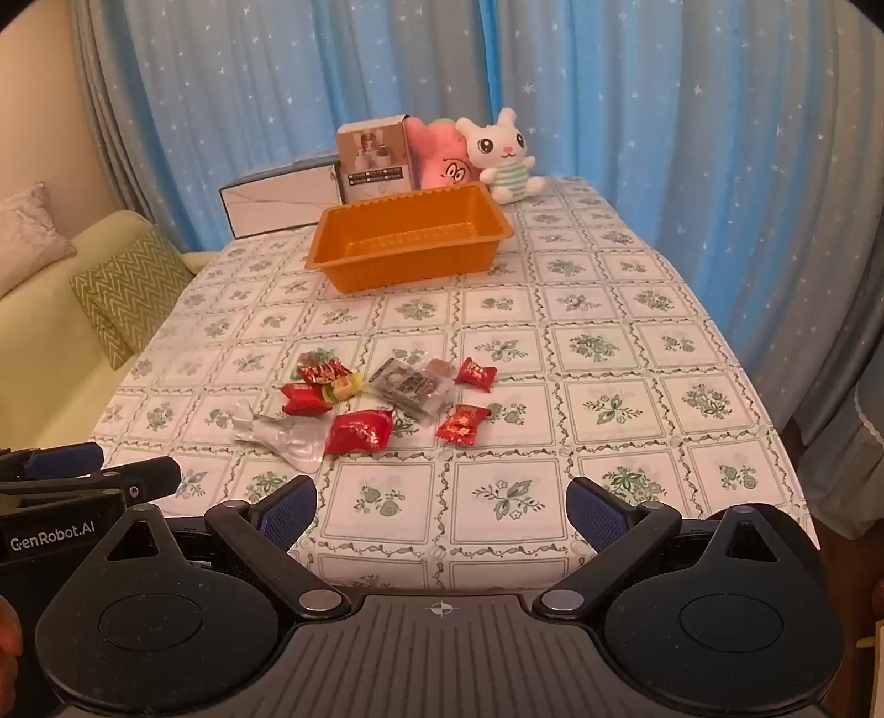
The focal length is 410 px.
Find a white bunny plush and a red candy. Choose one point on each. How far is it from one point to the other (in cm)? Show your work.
White bunny plush: at (495, 148), depth ≈ 66.8 cm
Red candy: at (366, 429), depth ≈ 34.1 cm
Difference across the image ≈ 49.6 cm
Depth difference = 66.8 − 34.1 = 32.7 cm
Total distance = √(difference across the image² + depth difference²) = √(49.6² + 32.7²) = 59.4 cm
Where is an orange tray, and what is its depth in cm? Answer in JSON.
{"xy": [437, 220], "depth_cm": 66.2}
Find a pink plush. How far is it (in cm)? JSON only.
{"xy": [437, 146], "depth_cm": 71.2}
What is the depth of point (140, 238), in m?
1.149
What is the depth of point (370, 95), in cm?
87.3
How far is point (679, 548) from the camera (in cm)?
7.3
